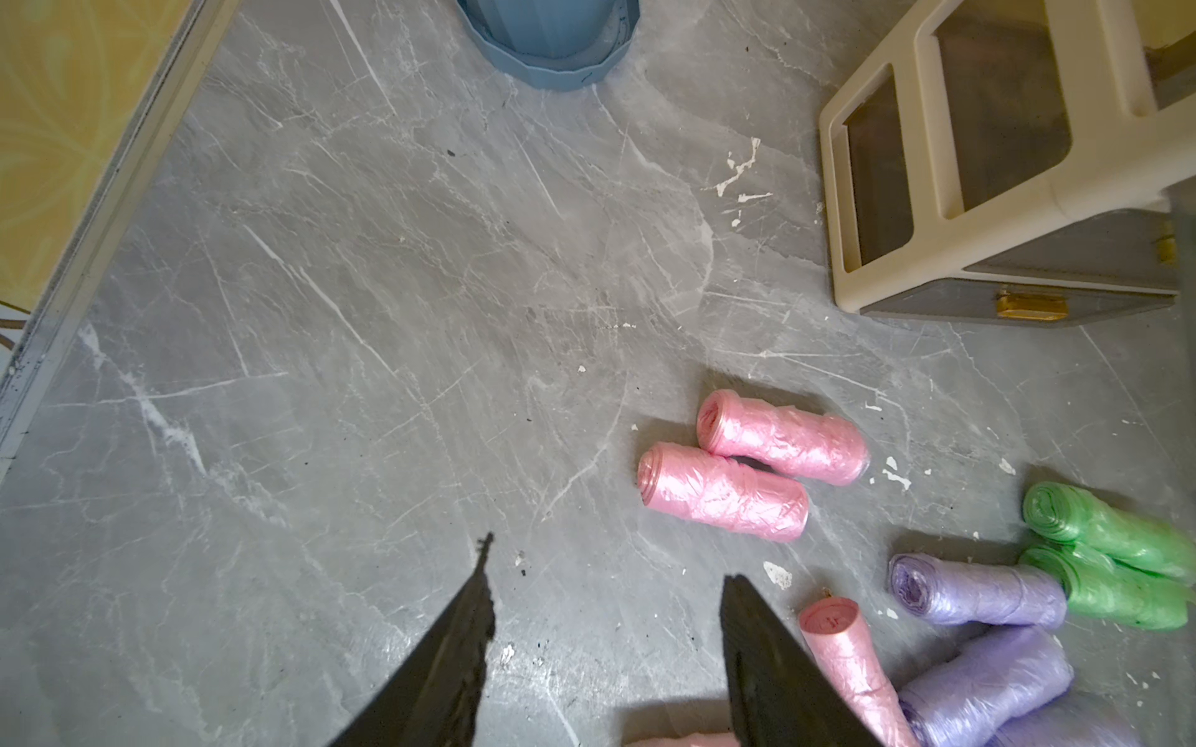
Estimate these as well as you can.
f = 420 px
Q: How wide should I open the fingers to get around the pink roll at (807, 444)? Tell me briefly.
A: roughly 3.8 centimeters
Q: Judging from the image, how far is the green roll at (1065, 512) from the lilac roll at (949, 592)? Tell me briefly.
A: My estimate is 11.8 centimeters.
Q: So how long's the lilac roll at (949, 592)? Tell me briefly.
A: Roughly 11.1 centimeters.
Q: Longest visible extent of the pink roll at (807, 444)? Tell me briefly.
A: Roughly 10.7 centimeters.
